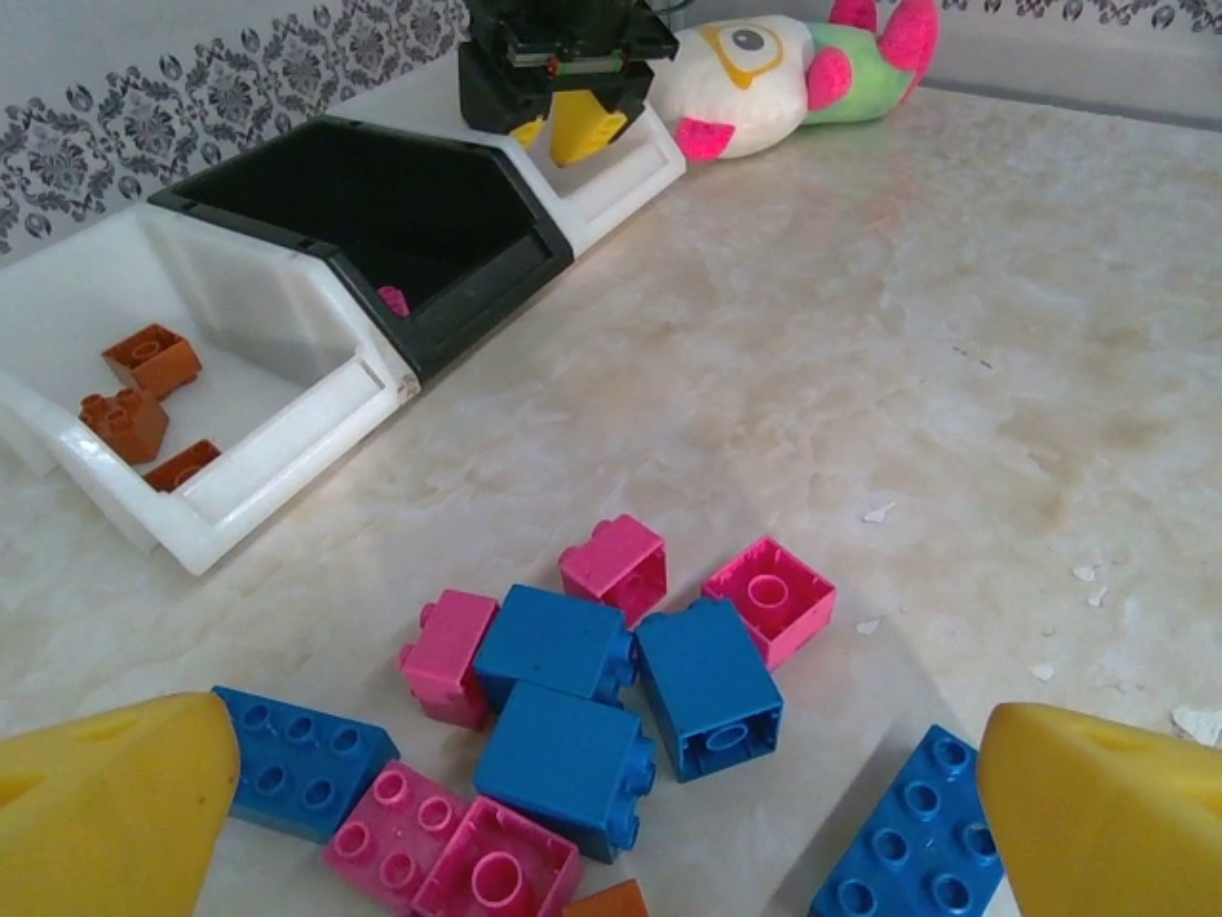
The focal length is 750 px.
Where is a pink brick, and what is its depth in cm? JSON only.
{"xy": [783, 600], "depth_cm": 24.3}
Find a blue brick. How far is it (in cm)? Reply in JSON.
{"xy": [566, 759], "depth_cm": 20.3}
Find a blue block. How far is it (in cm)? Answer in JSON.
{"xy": [923, 858], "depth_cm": 18.7}
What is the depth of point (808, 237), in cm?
44.7
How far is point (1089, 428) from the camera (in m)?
0.314
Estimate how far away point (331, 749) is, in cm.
22.2
